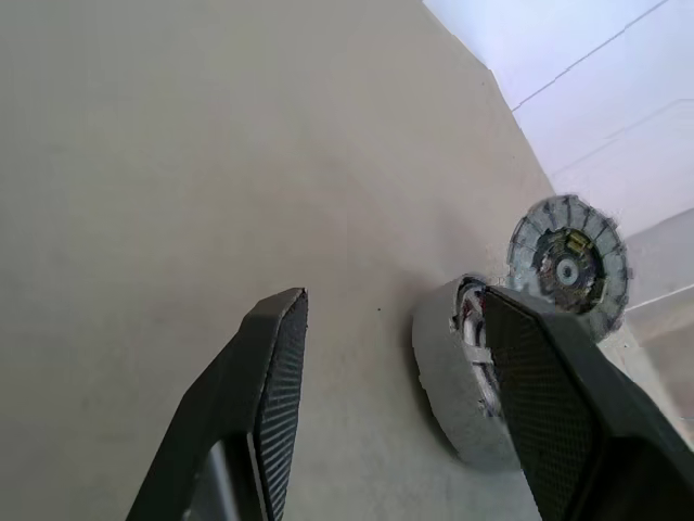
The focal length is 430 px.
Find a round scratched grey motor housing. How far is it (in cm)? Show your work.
Position in the image: (567, 252)
Edge pixels: (517, 224), (627, 295)
Size in pixels = √((627 − 517)² + (295 − 224)²) = 131 px
Physical size ≈ 6.9 cm
Depth = focal length × physical size / size in pixels = 430 × 6.9 / 131 = 22.6 cm
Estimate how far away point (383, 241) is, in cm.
22.4
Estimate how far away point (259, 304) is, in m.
0.090
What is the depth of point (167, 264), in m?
0.134
